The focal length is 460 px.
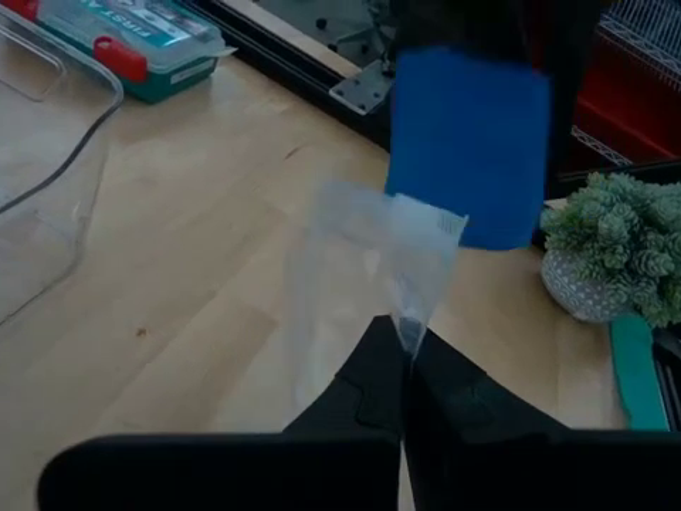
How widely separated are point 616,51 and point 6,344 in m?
1.95

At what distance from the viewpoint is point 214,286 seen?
302 millimetres

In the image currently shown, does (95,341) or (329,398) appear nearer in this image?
(329,398)

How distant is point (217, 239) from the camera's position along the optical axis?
1.084 feet

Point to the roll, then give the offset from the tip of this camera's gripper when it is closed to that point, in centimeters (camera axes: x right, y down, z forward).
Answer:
(467, 142), offset (2.6, -5.5, 3.0)

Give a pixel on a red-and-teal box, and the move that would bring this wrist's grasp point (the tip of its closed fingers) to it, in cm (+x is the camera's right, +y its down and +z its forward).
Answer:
(139, 41), offset (-17.6, -19.3, 26.6)

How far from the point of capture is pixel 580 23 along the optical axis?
12.2cm

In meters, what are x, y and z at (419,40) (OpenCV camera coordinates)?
(0.024, -0.067, 0.141)

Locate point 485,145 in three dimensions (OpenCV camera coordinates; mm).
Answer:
(44, -33, 138)

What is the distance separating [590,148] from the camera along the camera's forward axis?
5.533 feet

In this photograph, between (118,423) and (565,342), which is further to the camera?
(565,342)

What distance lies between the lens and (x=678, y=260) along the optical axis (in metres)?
0.36

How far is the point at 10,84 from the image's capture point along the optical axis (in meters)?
0.35

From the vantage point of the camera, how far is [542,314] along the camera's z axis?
43.1cm

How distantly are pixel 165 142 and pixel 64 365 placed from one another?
0.21 meters

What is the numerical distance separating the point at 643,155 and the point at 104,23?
1.79 metres

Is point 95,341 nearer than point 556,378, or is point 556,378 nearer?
point 95,341

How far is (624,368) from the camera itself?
41.6 centimetres

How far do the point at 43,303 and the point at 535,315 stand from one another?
15.23 inches
